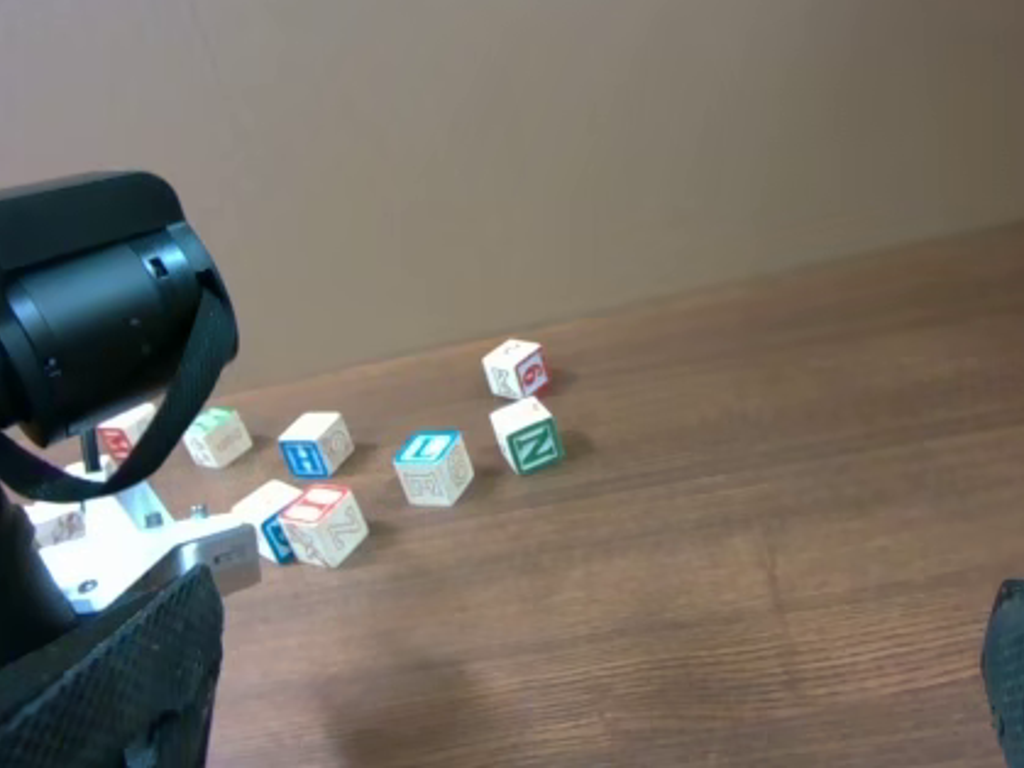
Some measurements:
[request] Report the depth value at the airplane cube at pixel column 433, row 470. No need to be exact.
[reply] Estimated at 44 centimeters.
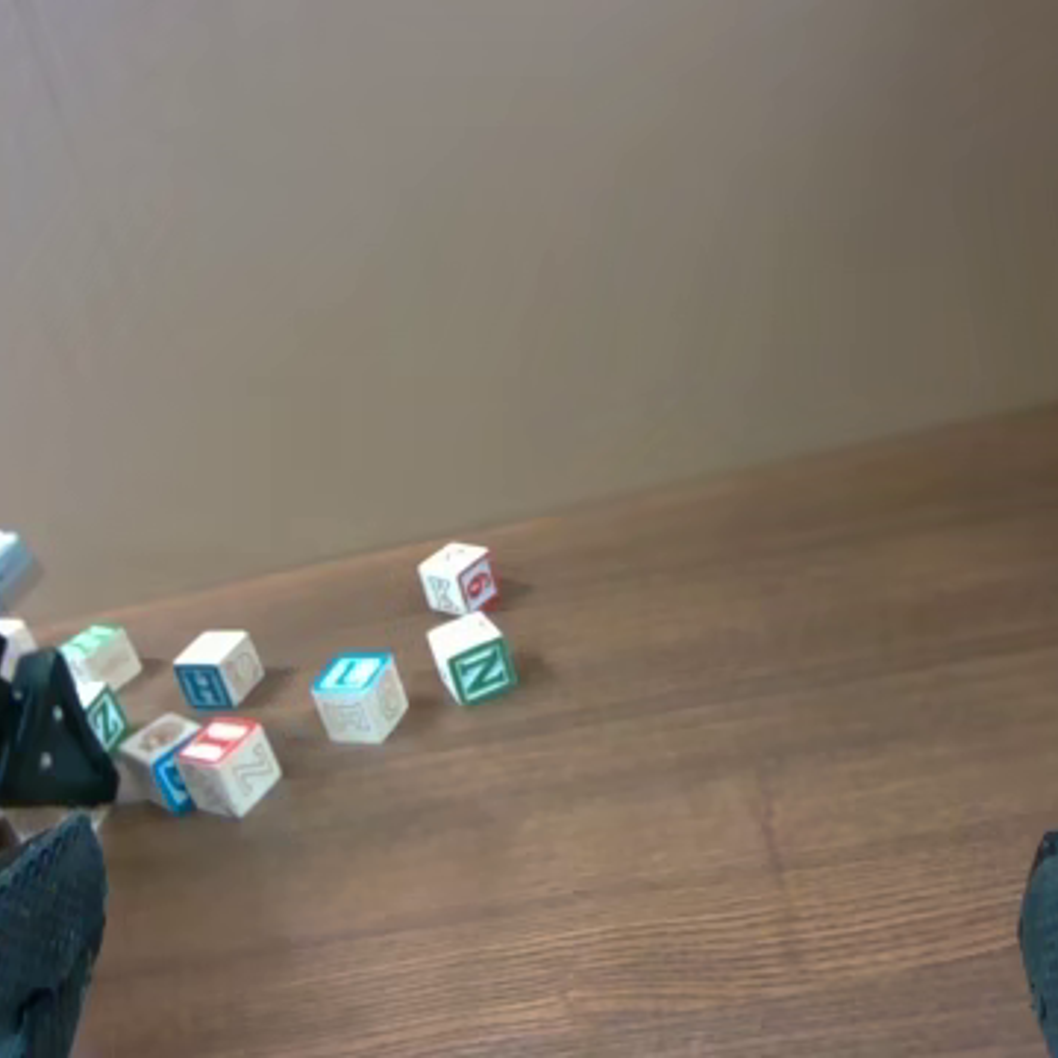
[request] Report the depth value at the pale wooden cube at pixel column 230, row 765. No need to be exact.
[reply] Estimated at 41 centimeters.
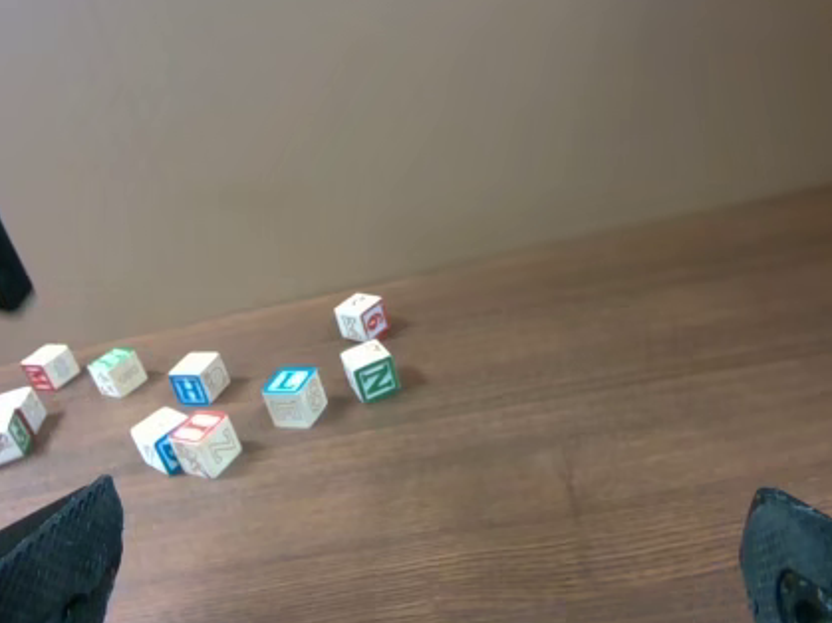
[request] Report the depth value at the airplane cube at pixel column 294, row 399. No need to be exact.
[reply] Estimated at 44 centimeters.
